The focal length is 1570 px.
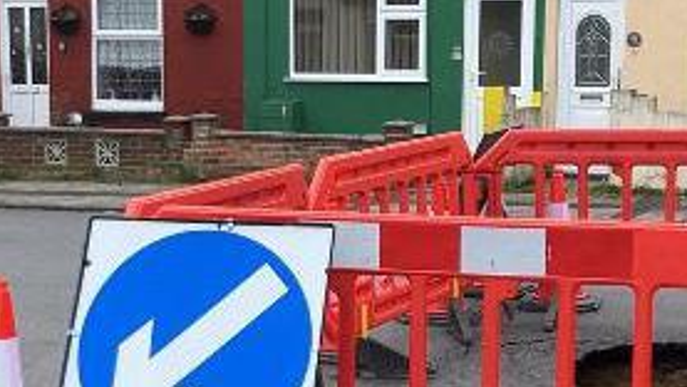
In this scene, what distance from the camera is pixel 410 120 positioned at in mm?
22226

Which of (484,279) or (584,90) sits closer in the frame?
(484,279)

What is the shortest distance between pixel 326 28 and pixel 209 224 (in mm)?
17478

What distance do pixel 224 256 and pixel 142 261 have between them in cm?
31

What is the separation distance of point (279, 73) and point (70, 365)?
1749 centimetres

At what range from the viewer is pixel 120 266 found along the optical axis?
577 centimetres

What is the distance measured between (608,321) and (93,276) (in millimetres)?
5362

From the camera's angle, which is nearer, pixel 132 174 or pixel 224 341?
pixel 224 341

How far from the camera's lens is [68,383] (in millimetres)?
5716

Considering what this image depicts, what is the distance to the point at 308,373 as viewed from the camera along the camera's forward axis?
545cm

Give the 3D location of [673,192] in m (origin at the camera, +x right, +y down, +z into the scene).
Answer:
(2.26, -0.01, 10.66)

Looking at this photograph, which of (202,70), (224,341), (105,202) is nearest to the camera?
(224,341)

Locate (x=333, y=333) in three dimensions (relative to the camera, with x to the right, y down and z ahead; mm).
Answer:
(-54, 762, 8531)

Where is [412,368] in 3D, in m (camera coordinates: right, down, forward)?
(0.26, 0.66, 5.93)

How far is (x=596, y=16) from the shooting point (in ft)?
68.9

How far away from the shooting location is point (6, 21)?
978 inches

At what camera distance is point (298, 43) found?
2311 cm

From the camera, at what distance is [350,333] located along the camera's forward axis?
19.6ft

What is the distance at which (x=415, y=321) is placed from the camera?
236 inches

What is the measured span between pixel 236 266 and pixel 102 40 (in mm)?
19104

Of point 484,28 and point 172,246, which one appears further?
point 484,28

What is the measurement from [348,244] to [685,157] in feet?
17.7

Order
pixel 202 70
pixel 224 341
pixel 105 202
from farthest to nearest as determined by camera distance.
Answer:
pixel 202 70 > pixel 105 202 > pixel 224 341
